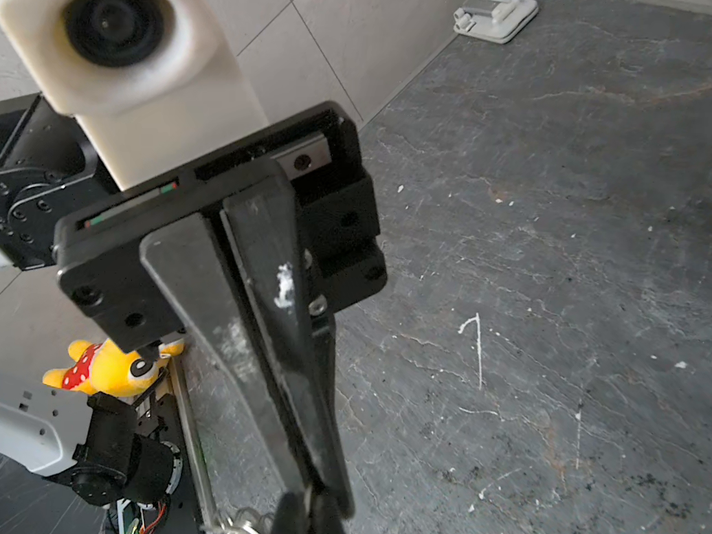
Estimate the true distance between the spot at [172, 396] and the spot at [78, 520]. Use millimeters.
Estimated: 192 mm.
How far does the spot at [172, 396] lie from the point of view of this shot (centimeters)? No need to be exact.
Close to 60 cm.
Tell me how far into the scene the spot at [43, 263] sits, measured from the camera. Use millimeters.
It's about 206 mm away.
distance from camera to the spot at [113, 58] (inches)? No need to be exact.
I'd say 3 in.
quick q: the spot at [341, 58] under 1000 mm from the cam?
Yes
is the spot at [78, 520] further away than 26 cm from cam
Yes
